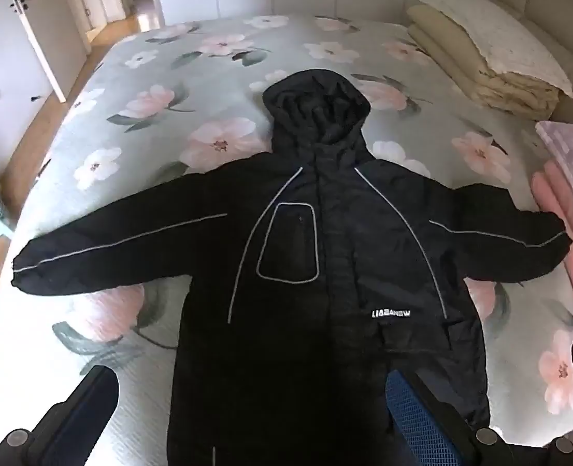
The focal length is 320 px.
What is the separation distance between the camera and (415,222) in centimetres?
62.0

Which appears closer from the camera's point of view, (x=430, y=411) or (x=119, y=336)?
(x=430, y=411)

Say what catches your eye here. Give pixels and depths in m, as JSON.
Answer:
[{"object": "black hooded jacket", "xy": [313, 283], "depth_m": 0.540}, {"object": "floral bed", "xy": [157, 139], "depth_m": 0.748}]

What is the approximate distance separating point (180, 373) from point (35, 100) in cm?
268.1

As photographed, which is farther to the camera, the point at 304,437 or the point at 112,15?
the point at 112,15

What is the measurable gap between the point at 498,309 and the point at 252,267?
1.673 feet

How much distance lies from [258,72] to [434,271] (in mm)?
784

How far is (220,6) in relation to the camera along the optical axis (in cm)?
174.0

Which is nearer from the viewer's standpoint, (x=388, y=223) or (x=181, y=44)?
(x=388, y=223)

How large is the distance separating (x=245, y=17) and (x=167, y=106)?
0.789 metres

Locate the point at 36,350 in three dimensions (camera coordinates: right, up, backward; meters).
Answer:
(-0.484, -0.214, -0.447)

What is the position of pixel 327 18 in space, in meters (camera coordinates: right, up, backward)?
(0.223, 1.041, -1.285)

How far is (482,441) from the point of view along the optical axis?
0.062 meters

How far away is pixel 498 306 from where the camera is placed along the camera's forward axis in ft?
1.798

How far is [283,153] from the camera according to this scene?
687mm

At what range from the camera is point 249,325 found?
1.609 ft

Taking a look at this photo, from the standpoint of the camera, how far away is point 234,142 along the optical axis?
74.3 centimetres

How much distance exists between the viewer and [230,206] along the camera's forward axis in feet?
2.013
